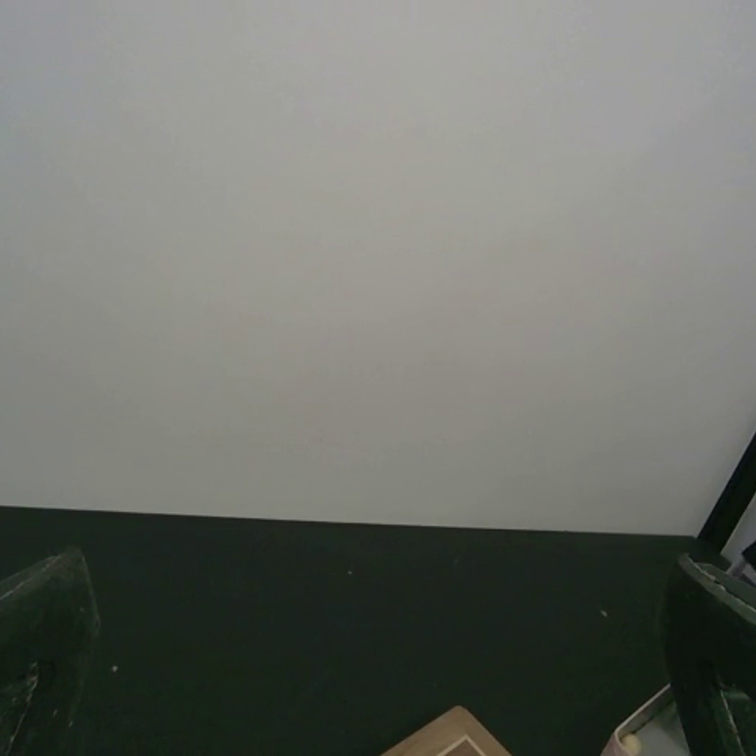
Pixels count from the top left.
Gripper-to-board at (460, 734) alignment offset, please. 6.1 centimeters right; 37.2 centimeters down
What's the approach-axis offset to the board at (460, 734) from the fingertips? 23.5 centimeters
